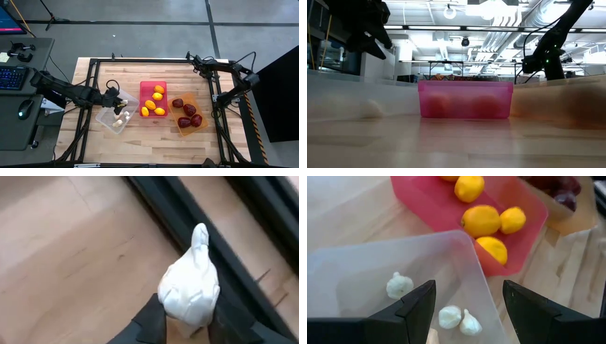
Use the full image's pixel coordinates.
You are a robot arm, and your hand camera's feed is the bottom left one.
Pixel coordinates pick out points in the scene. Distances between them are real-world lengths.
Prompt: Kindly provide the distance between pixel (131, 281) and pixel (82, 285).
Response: 2.7 cm.

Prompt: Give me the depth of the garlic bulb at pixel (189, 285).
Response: 9.2 cm.

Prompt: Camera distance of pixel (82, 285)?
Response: 12.5 cm.

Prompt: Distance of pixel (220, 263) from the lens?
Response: 12.0 cm.

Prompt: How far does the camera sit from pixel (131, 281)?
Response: 12.7 cm.

